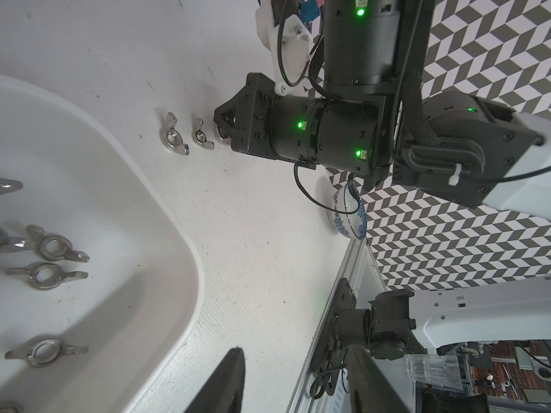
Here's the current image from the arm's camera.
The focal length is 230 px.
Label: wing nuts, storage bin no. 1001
<question>The point at [224, 255] and the round blue-patterned bowl at pixel [350, 224]: which is further from the camera? Reply in plain English.</question>
<answer>The round blue-patterned bowl at pixel [350, 224] is farther.</answer>
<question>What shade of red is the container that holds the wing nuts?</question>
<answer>It is not red; it is white.</answer>
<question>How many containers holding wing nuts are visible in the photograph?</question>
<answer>One.</answer>
<question>The shallow white plastic storage box at pixel [163, 228] and the point at [60, 178]: distance? Reply in plain English.</question>
<answer>Just about 75mm.</answer>
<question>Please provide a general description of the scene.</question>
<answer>A robotic arm with a dark gripper and small green lights reaches over a pale work surface, where a few metal wing nuts lie. On the left, a shallow white container holds more wing nuts. Beyond the surface are a floor with a dark and white geometric pattern and another robotic arm.</answer>
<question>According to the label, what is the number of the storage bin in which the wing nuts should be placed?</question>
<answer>Bin no. 1001.</answer>
